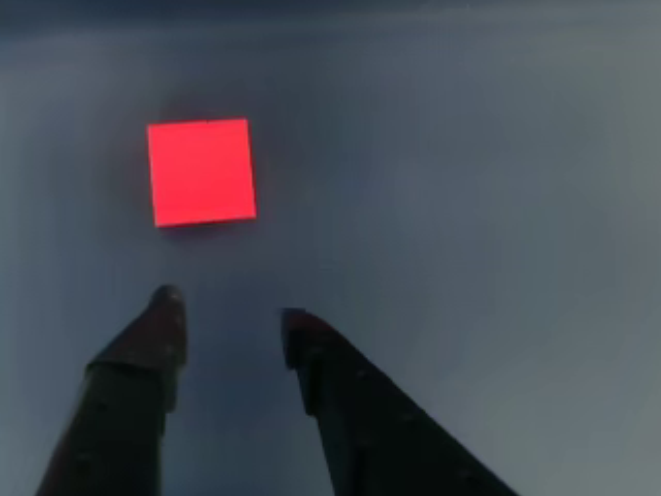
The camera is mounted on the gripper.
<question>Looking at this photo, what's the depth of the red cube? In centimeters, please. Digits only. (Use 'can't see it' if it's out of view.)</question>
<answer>14.4</answer>
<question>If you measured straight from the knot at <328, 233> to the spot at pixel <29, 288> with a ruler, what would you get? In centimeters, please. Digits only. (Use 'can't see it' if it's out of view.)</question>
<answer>can't see it</answer>
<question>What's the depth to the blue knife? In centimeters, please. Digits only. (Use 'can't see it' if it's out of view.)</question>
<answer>can't see it</answer>
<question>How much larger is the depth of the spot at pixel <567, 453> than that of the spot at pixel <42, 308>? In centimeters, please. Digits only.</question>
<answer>6.5</answer>
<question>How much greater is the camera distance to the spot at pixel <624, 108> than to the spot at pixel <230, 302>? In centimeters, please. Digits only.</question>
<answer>4.9</answer>
